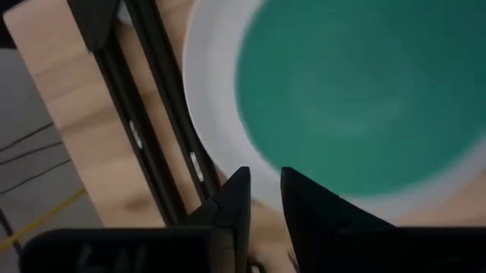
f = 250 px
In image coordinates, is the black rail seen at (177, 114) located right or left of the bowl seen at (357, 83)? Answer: Left.
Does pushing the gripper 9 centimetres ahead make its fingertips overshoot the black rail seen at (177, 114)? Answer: No.
